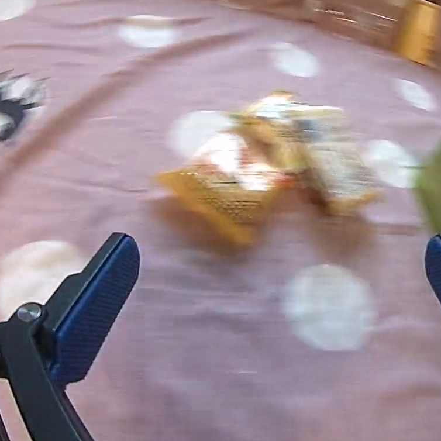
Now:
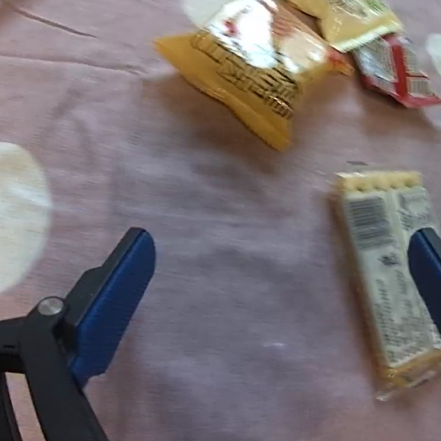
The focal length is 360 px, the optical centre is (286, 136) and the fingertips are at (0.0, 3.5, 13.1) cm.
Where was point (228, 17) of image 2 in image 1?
[205, 157]
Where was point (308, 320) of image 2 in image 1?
[272, 357]
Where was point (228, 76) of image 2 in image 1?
[207, 199]
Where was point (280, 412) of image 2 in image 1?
[254, 418]
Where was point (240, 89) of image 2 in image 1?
[215, 208]
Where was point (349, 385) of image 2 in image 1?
[307, 402]
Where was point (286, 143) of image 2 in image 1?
[250, 243]
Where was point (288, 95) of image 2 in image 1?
[250, 209]
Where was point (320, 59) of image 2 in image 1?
[275, 181]
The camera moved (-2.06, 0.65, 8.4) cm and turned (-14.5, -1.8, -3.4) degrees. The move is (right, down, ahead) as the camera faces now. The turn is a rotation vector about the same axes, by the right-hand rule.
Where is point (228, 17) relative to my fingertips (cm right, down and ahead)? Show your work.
Match in image 1: (205, 157)
Lens distortion: too large to triangulate
Depth ≈ 17.7 cm
Right of the camera ≈ -3.0 cm
Down from the camera ≈ -6.1 cm
Offset = (right, down, depth) - fingertips = (-3.0, -6.1, 17.7) - (0.0, 3.5, 13.1) = (-3.0, -9.6, 4.6) cm
Between the fingers? no
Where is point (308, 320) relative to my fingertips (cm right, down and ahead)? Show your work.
Match in image 1: (272, 357)
Lens distortion: too large to triangulate
Depth ≈ 14.1 cm
Right of the camera ≈ 1.0 cm
Down from the camera ≈ 8.0 cm
Offset = (right, down, depth) - fingertips = (1.0, 8.0, 14.1) - (0.0, 3.5, 13.1) = (1.0, 4.5, 1.0) cm
Between the fingers? no
